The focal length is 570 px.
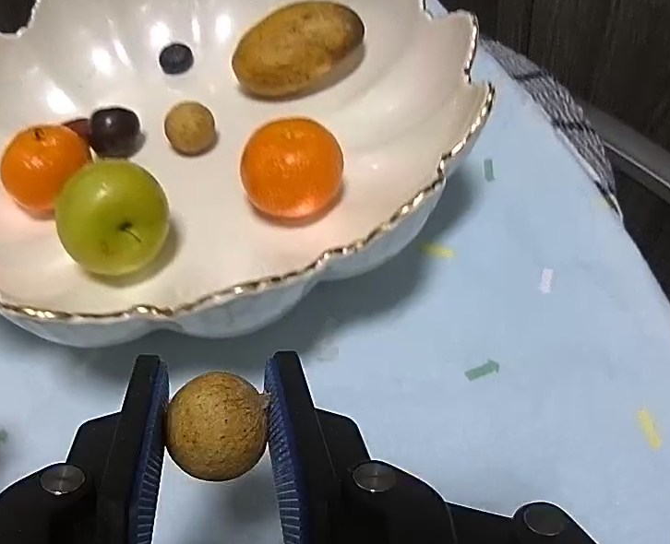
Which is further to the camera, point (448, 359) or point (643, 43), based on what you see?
point (643, 43)

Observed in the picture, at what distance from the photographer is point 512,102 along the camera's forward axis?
29.8 cm

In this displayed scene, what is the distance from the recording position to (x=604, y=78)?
362 mm

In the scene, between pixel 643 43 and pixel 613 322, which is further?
pixel 643 43

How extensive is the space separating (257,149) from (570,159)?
6.23 inches

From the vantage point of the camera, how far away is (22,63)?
289 millimetres

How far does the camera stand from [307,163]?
9.15 inches

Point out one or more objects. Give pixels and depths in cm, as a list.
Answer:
- white scalloped bowl [427,191]: 17.1 cm
- tan round fruit [215,426]: 10.4 cm

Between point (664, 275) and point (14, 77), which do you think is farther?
point (664, 275)

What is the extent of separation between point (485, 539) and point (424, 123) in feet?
0.694

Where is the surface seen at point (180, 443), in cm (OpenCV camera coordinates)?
(-2.9, 3.4, 10.4)

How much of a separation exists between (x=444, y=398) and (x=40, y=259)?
18.6cm

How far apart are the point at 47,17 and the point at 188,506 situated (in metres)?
0.298

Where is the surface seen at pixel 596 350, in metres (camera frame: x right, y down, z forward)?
(0.106, 0.033, 0.210)

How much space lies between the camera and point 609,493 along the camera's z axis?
175mm

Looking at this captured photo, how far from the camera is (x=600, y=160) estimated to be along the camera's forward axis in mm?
285

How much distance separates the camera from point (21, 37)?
0.287 m

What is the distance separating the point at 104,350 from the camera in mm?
219
